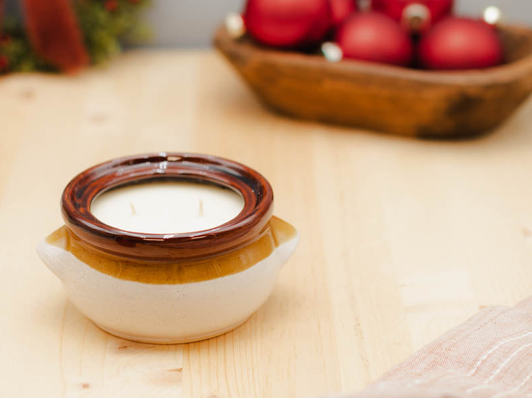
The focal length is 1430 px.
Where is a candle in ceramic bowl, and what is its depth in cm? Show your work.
Location: (168, 246)
Opposite edges: (37, 250), (298, 240)
Size in pixels = √((298 − 37)² + (250 − 240)²) = 261 px
Real size ≈ 14.4 cm
Distance = focal length × real size / size in pixels = 1430 × 14.4 / 261 = 78.9 cm
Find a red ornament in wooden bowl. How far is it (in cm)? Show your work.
Location: (288, 10)
Opposite edges: (243, 11), (330, 9)
Size in pixels = √((330 − 243)² + (11 − 9)²) = 87 px
Real size ≈ 6.3 cm
Distance = focal length × real size / size in pixels = 1430 × 6.3 / 87 = 103.6 cm
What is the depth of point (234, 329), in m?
0.81
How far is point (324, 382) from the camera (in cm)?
77.5
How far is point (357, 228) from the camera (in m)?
0.92
